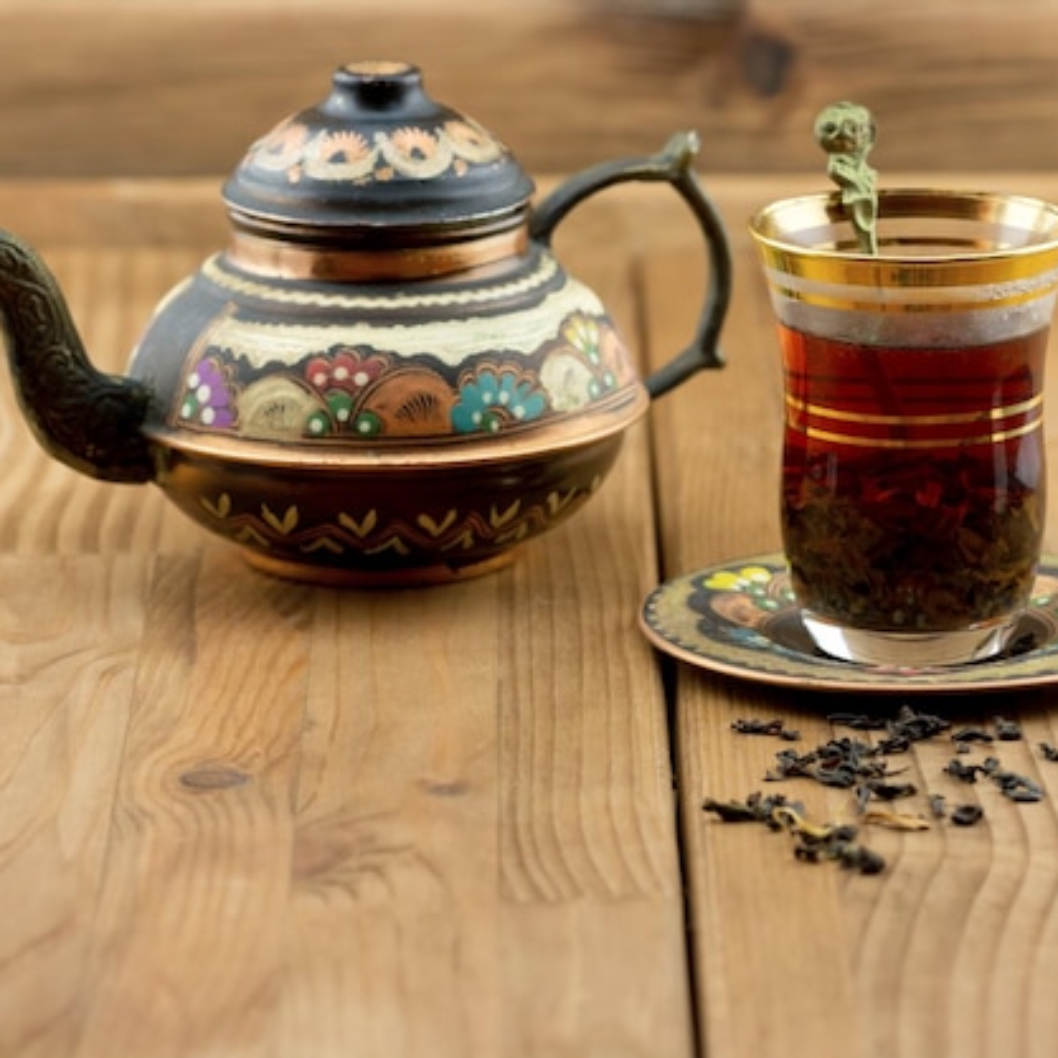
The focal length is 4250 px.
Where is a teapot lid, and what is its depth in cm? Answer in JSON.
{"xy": [376, 166], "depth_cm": 92.5}
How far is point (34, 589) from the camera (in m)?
0.968
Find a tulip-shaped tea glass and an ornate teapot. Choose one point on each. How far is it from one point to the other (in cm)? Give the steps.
Tulip-shaped tea glass: at (914, 414), depth ≈ 86.6 cm
Ornate teapot: at (361, 346), depth ≈ 92.4 cm
Difference in the image plane ≈ 11.7 cm
Depth difference = 92.4 − 86.6 = 5.8 cm
Straight-line distance = √(difference in the image plane² + depth difference²) = √(11.7² + 5.8²) = 13.1 cm
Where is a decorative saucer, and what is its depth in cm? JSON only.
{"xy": [787, 655], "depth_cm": 88.7}
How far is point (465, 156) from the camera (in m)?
0.935
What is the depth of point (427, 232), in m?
0.928
